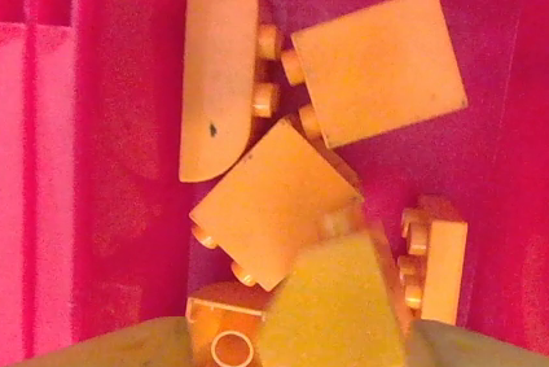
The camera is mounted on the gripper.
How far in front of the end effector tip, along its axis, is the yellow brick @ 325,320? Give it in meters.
approximately 0.011 m

